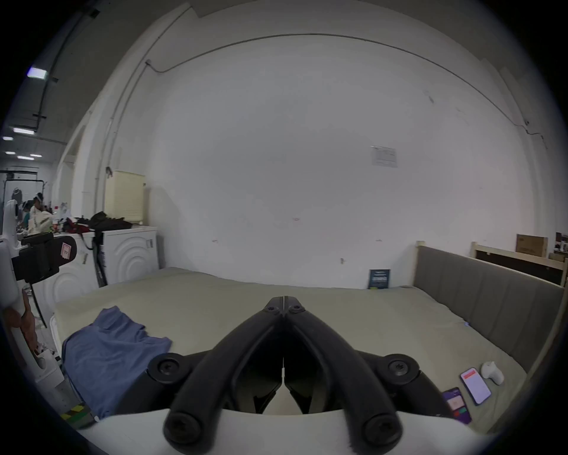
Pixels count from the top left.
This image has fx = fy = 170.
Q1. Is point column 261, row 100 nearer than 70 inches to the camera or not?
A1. yes

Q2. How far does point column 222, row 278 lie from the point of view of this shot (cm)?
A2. It's roughly 117.9 centimeters from the lens.

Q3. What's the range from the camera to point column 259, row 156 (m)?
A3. About 1.197 meters.

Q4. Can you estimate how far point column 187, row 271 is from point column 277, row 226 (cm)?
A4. ~84.7 centimeters

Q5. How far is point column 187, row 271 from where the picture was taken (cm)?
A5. Somewhere near 122.4 centimeters.

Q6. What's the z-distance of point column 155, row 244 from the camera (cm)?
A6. The depth is 122.9 centimeters.

